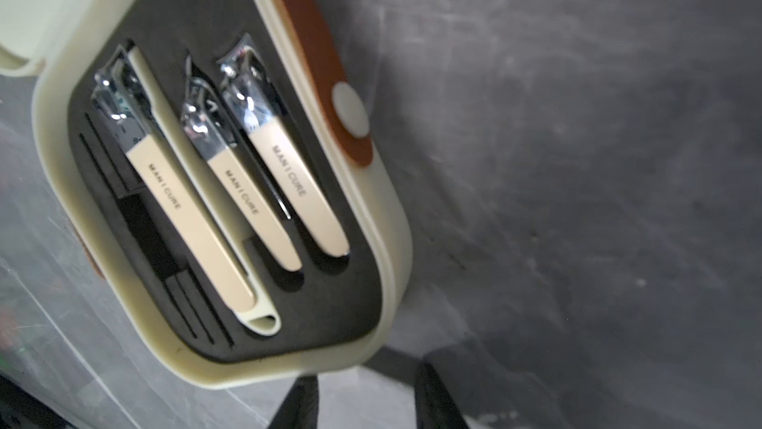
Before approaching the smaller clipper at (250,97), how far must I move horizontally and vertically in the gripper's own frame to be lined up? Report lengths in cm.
left by 2.3 and up by 7.8
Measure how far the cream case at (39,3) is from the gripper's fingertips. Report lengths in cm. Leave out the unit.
13.7
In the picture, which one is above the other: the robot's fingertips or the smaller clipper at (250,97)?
the smaller clipper at (250,97)
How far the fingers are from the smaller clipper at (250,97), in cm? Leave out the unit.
8.2
